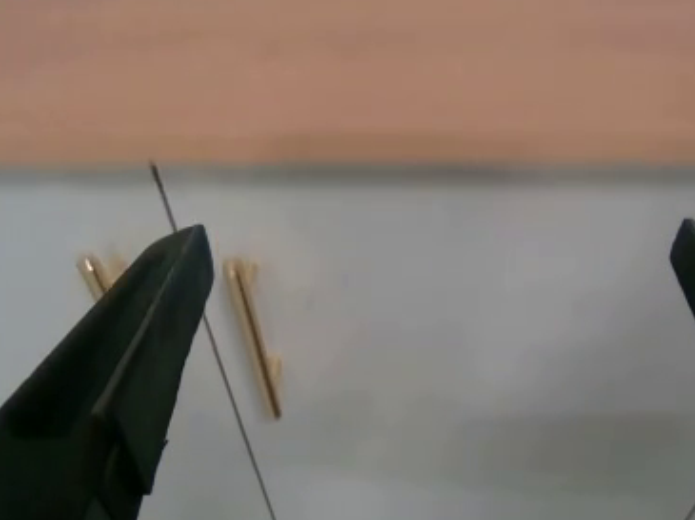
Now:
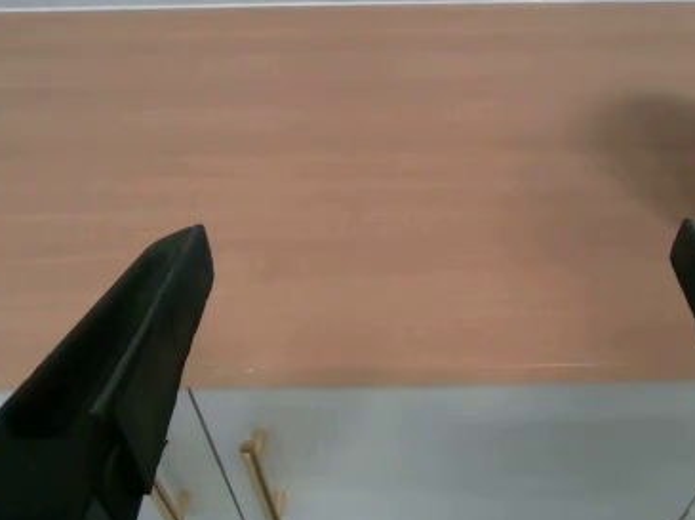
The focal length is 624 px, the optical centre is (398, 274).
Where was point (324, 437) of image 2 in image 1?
[337, 258]
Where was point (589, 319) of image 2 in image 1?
[678, 89]
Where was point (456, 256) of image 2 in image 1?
[501, 40]
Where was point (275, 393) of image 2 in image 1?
[271, 165]
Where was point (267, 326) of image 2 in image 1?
[264, 96]
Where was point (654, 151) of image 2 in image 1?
out of view
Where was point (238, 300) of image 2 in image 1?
[230, 75]
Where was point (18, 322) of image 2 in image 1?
out of view
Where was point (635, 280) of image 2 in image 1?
out of view
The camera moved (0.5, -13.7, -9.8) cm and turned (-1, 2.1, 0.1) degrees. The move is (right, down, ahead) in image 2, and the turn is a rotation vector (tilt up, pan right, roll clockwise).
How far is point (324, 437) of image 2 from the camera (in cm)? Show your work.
Same point in image 1: (337, 258)
Lens distortion: small
Corrected for the turn = (337, 258) rotated by (1, -2.1, -0.1) degrees = (314, 247)
Parallax in y = 247 - 437 = -190 px
Pixels from centre = 247 - 274 = -27 px
Depth = (focal length * move down - pixels from centre * move ahead) / parallax = (624 * (-13.7) - (-27) * (-9.8)) / (-190) = (-8548.8 - 264.6) / (-190) = -8813.4 / (-190) = 46.4 cm
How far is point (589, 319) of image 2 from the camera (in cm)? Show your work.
Same point in image 1: (678, 89)
Lens distortion: small
Corrected for the turn = (678, 89) rotated by (1, -2.1, -0.1) degrees = (652, 80)
Parallax in y = 80 - 319 = -239 px
Pixels from centre = 80 - 274 = -194 px
Depth = (focal length * move down - pixels from centre * move ahead) / parallax = (624 * (-13.7) - (-194) * (-9.8)) / (-239) = (-8548.8 - 1901.2) / (-239) = -10450 / (-239) = 43.7 cm
